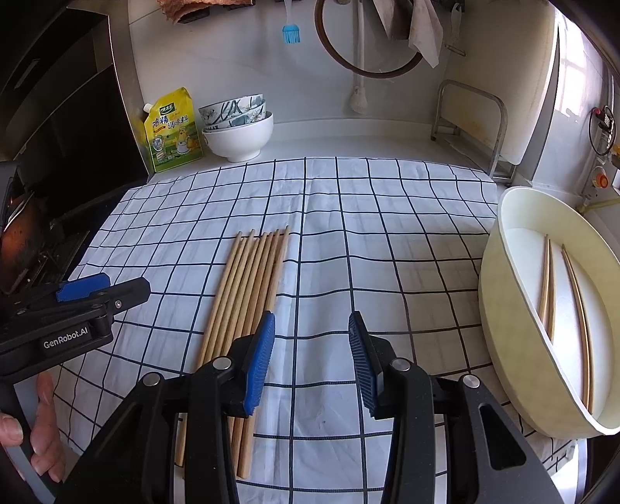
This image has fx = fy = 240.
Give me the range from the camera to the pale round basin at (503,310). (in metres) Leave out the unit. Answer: 0.122
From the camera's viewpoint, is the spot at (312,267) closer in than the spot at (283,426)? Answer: No
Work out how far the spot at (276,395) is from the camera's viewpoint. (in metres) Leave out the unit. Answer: 0.149
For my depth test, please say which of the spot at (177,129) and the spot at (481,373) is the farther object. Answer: spot at (177,129)
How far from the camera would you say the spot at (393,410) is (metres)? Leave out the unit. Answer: 0.063
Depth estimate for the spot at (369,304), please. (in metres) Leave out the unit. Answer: 0.191
